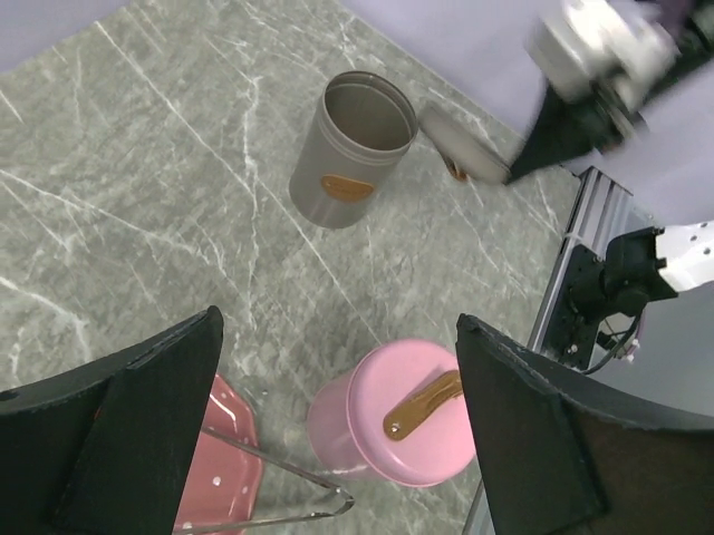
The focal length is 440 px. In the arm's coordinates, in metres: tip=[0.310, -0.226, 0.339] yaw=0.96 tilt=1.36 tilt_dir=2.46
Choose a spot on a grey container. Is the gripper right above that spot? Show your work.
Grey container: at (365, 127)
Where the gripper would land: (249, 426)
Offset right in the picture ≈ 0.087 m
Offset up in the picture ≈ 0.326 m
Picture right, in the arm's axes = (cos(yaw), sin(yaw)) = (cos(0.96), sin(0.96)) = (0.574, 0.819)
Picture up, in the arm's axes = (-sin(yaw), cos(yaw)) = (-0.819, 0.574)
Move = offset right × picture right + offset up × picture up = 0.087 × (0.574, 0.819) + 0.326 × (-0.819, 0.574) = (-0.217, 0.258) m
Target = tip + move = (0.310, -0.226) + (-0.217, 0.258) = (0.093, 0.032) m
Length of the move = √((-0.217)² + 0.258²) = 0.337 m
Lined up (within 0.02 m)? 0.337 ≥ 0.02, so no
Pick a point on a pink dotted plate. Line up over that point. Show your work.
Pink dotted plate: at (224, 474)
Where the gripper would land: (249, 426)
Offset right in the picture ≈ -0.017 m
Offset up in the picture ≈ -0.041 m
Picture right, in the arm's axes = (cos(yaw), sin(yaw)) = (cos(0.96), sin(0.96)) = (0.574, 0.819)
Picture up, in the arm's axes = (-sin(yaw), cos(yaw)) = (-0.819, 0.574)
Move = offset right × picture right + offset up × picture up = -0.017 × (0.574, 0.819) + (-0.041) × (-0.819, 0.574) = (0.024, -0.037) m
Target = tip + move = (0.310, -0.226) + (0.024, -0.037) = (0.334, -0.263) m
Length of the move = √(0.024² + (-0.037)²) = 0.044 m
Lined up before the move (within 0.02 m)? 0.044 ≥ 0.02, so no
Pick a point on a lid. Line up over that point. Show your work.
Lid: at (464, 153)
Where the gripper would land: (249, 426)
Offset right in the picture ≈ 0.143 m
Offset up in the picture ≈ 0.214 m
Picture right, in the arm's axes = (cos(yaw), sin(yaw)) = (cos(0.96), sin(0.96)) = (0.574, 0.819)
Picture up, in the arm's axes = (-sin(yaw), cos(yaw)) = (-0.819, 0.574)
Move = offset right × picture right + offset up × picture up = 0.143 × (0.574, 0.819) + 0.214 × (-0.819, 0.574) = (-0.093, 0.240) m
Target = tip + move = (0.310, -0.226) + (-0.093, 0.240) = (0.217, 0.014) m
Length of the move = √((-0.093)² + 0.240²) = 0.257 m
Lined up before the move (within 0.02 m)? 0.257 ≥ 0.02, so no
